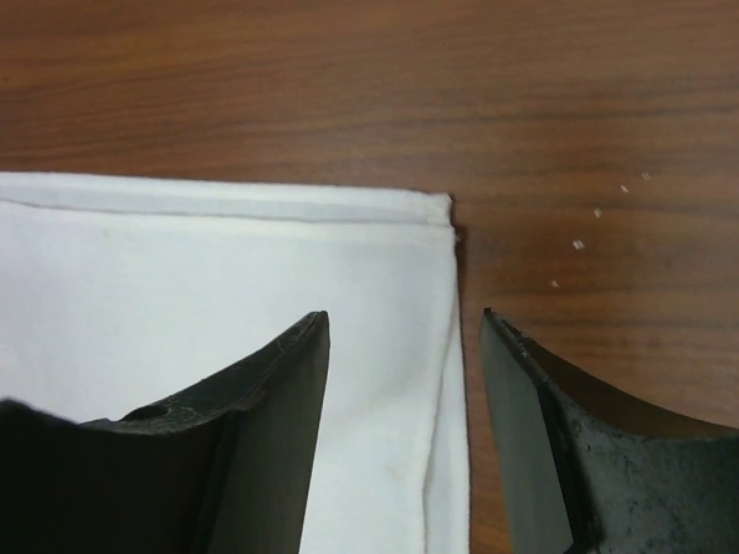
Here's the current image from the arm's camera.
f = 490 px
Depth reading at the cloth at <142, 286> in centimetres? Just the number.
27.6

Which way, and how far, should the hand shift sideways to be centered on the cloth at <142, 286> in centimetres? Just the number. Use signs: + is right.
-15.0

